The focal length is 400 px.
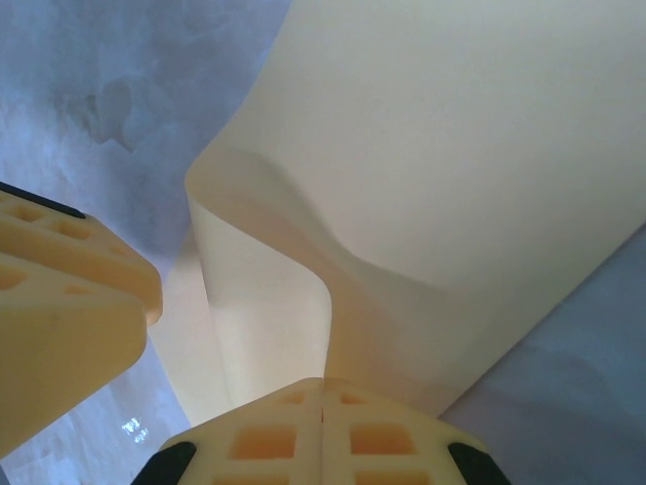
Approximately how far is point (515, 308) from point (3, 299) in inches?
3.63

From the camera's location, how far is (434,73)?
8.4cm

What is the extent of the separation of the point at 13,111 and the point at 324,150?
21.8 cm

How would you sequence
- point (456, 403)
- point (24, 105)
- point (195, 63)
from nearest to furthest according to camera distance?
1. point (456, 403)
2. point (195, 63)
3. point (24, 105)

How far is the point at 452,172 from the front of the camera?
0.273 feet

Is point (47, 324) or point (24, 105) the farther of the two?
point (24, 105)

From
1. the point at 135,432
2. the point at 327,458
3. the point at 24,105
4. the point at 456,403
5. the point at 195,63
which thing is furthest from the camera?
the point at 24,105

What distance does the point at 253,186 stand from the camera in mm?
116

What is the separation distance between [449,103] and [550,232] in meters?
0.03

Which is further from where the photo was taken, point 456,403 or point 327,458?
point 456,403

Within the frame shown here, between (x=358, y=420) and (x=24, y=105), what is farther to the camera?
(x=24, y=105)

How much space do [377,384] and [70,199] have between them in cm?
17.0

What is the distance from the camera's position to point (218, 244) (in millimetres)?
124

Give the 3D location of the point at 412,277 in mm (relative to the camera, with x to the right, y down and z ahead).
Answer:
(20, 8, 89)

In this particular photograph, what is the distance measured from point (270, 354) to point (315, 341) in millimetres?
16

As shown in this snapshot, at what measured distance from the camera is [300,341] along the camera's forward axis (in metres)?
0.11

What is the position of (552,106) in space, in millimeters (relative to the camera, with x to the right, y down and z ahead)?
(41, -25, 72)

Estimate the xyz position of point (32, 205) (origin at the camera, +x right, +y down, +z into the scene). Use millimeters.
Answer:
(-74, -9, 102)

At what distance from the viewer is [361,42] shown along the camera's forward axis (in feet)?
0.31

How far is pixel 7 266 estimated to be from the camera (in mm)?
76

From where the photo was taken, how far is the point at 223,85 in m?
0.12

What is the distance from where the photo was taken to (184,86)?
0.438 ft

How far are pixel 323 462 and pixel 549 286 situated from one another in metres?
0.05
